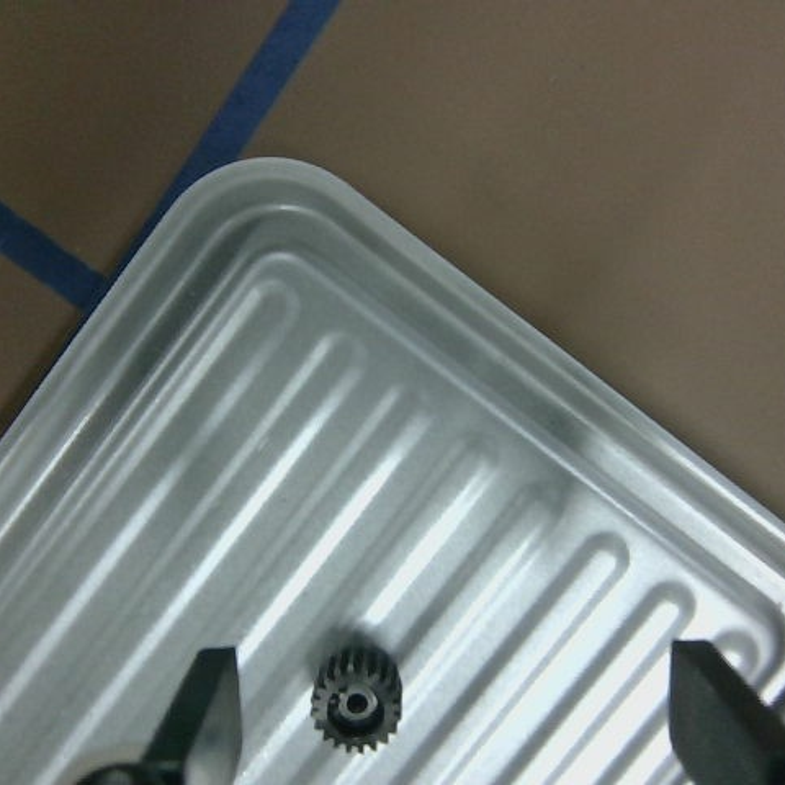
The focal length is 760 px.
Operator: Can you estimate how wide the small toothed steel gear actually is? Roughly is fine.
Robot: 2 cm
